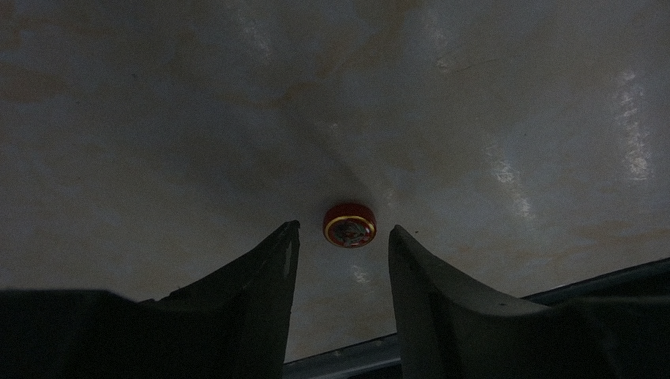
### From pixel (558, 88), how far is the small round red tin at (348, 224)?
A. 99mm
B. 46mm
A

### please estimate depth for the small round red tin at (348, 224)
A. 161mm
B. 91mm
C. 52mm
A

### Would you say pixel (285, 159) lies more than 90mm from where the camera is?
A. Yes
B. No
A

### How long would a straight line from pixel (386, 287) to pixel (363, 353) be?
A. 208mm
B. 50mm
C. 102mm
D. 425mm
C

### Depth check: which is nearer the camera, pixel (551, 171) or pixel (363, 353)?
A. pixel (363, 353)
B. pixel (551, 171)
B

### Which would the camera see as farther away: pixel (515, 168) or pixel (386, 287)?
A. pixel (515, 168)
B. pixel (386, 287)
B

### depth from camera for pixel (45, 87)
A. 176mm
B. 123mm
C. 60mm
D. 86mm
B

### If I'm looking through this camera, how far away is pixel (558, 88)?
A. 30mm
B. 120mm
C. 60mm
B

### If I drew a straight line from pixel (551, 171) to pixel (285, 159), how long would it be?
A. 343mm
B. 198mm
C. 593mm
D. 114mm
D

